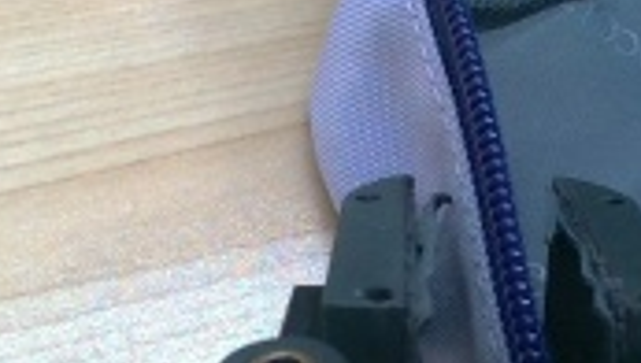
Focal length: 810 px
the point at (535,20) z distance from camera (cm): 14
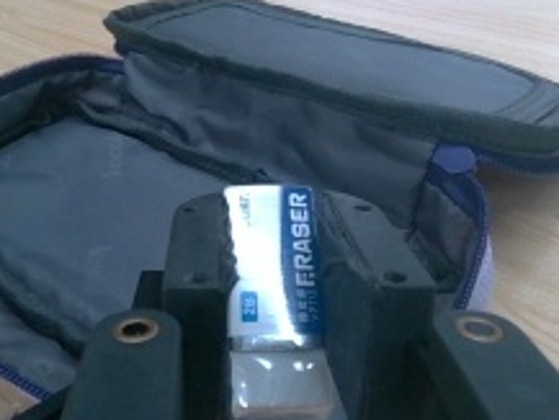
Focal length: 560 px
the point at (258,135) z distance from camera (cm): 23
